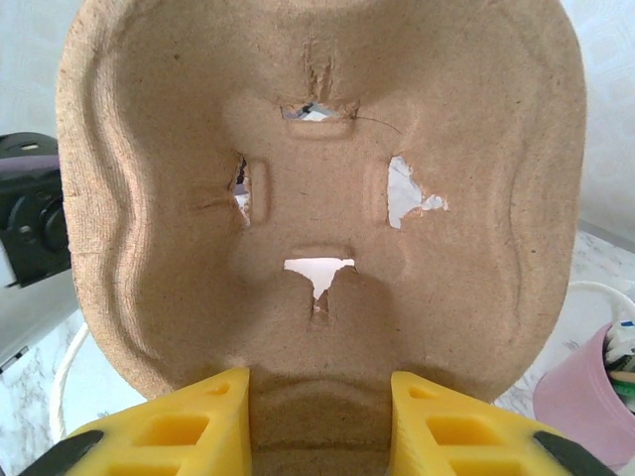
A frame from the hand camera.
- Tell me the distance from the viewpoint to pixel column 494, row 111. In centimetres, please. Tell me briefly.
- 8.5 centimetres.
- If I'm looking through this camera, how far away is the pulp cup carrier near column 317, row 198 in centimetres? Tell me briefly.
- Approximately 11.7 centimetres.
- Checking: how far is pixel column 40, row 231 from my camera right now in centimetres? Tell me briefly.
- It's roughly 19.7 centimetres from the lens.
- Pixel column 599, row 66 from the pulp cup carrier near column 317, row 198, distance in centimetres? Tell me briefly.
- I'd say 45.3 centimetres.
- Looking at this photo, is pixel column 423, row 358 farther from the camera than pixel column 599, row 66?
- no
